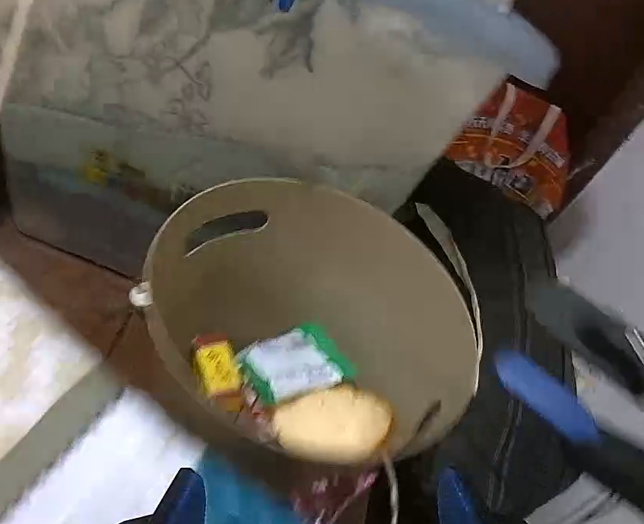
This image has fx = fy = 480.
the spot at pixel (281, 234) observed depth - 372 millimetres
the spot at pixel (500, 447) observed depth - 562 millimetres
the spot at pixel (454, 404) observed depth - 277 millimetres
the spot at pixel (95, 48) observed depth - 299 millimetres
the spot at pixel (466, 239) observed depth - 779 millimetres
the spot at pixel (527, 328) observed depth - 698 millimetres
